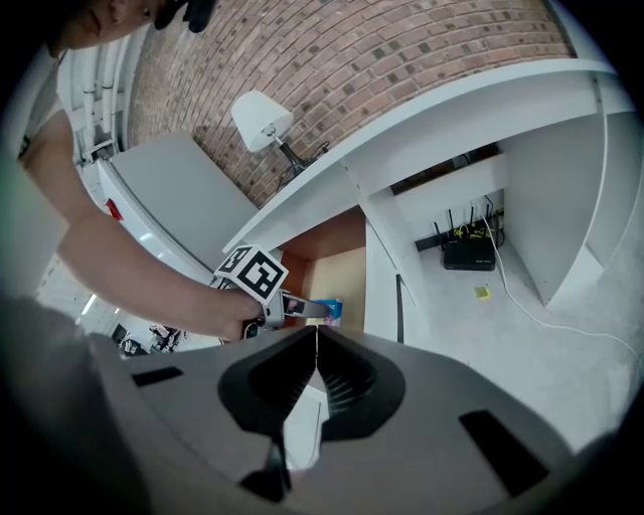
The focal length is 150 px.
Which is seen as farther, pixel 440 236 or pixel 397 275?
pixel 440 236

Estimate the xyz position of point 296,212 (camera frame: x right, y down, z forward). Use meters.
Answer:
(-0.045, -0.077, 0.278)

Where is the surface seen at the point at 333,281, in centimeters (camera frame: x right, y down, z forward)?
(3.5, 7.4, 40.3)

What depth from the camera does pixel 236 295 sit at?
182 millimetres

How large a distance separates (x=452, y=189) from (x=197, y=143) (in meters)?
1.481

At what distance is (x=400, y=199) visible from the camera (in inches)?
24.04

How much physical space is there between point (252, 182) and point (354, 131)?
674 mm

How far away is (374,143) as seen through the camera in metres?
0.165

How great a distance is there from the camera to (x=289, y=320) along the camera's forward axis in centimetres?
41.5

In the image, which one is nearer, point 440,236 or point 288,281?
point 288,281

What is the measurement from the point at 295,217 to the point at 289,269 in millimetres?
215

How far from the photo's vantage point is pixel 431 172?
20.98 inches

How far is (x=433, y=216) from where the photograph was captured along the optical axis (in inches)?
25.44

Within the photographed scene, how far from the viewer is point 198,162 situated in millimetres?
663

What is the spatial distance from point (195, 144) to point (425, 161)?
1.169 m

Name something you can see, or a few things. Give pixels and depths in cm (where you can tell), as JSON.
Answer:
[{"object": "white lamp", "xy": [261, 119], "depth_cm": 38.8}, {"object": "black router", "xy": [469, 251]}]

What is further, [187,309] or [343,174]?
[343,174]

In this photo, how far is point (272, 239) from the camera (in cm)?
35.9
